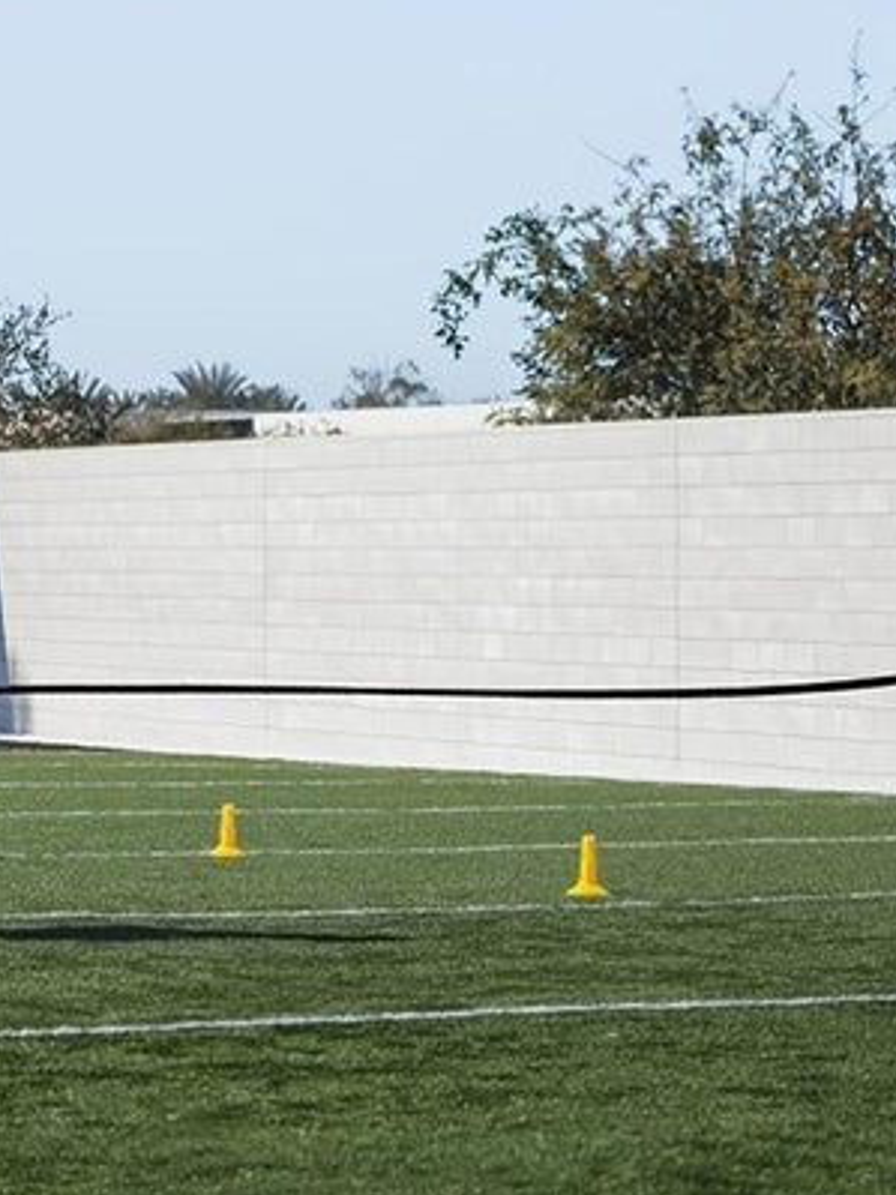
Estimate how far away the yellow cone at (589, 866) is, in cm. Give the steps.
Edge pixels: (593, 833), (578, 901)
True span ≈ 33.5 cm
Apparent span = sqrt((593 - 578)^2 + (901 - 833)^2) = 70 px
Focal length ≈ 3820 px
Depth = focal length * true span / apparent span = 3820 * 33.5 / 70 = 1828.1 cm
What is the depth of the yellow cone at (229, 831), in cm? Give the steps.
Edge pixels: (224, 802), (233, 861)
True span ≈ 32.6 cm
Apparent span = sqrt((233 - 224)^2 + (861 - 802)^2) = 60 px
Depth = focal length * true span / apparent span = 3820 * 32.6 / 60 = 2075.5 cm
